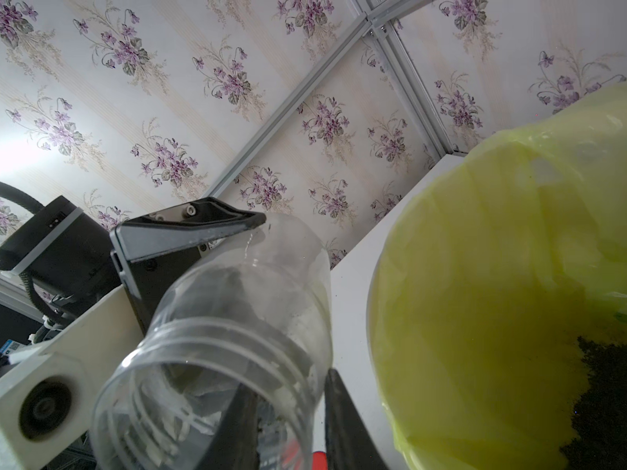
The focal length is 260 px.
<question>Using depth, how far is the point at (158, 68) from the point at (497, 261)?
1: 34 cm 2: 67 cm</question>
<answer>2</answer>
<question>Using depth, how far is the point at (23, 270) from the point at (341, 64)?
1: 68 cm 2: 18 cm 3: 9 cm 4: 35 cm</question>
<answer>1</answer>
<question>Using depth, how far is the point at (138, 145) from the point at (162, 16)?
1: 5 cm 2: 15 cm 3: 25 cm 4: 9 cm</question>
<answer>3</answer>
